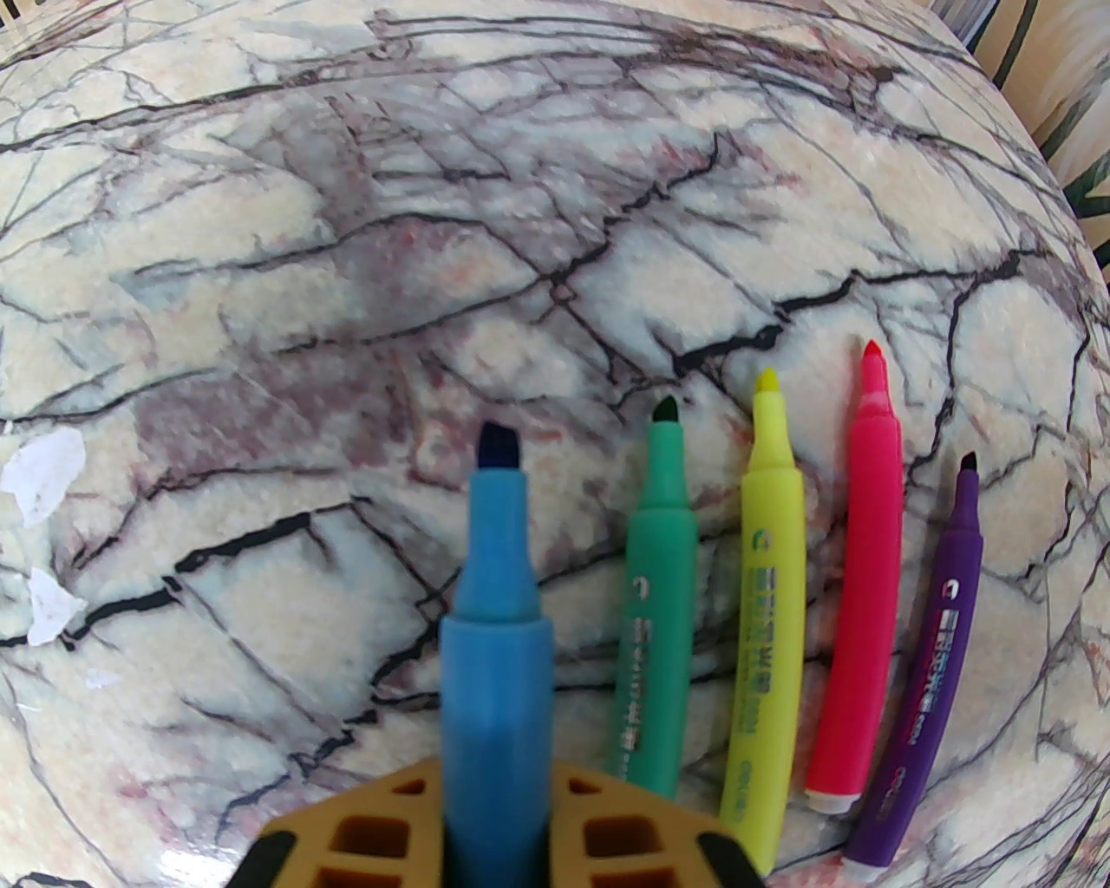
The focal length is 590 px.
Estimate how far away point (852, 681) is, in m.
0.105
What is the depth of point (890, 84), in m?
0.188
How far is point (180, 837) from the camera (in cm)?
9.9
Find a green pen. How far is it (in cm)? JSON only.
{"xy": [661, 575], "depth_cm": 11.0}
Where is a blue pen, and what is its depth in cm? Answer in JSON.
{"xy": [495, 636], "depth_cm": 6.7}
